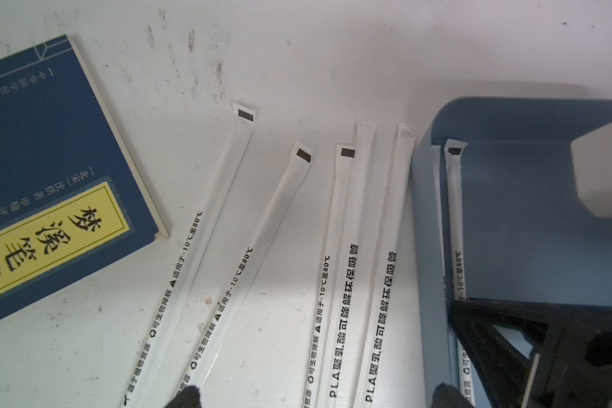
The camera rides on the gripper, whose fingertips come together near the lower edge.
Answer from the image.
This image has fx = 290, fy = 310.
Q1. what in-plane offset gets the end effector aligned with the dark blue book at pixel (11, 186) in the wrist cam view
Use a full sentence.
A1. Aligning the claw with the dark blue book at pixel (11, 186) in the gripper frame takes 176mm left and 41mm up.

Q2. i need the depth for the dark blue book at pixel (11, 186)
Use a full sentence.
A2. In this image, the depth of the dark blue book at pixel (11, 186) is roughly 159mm.

